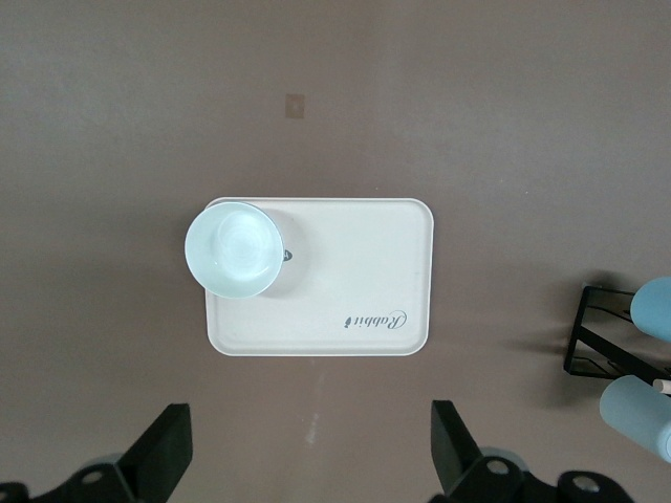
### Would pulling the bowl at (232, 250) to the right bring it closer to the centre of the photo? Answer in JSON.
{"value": "yes"}

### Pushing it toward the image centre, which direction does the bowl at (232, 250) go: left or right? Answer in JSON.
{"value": "right"}

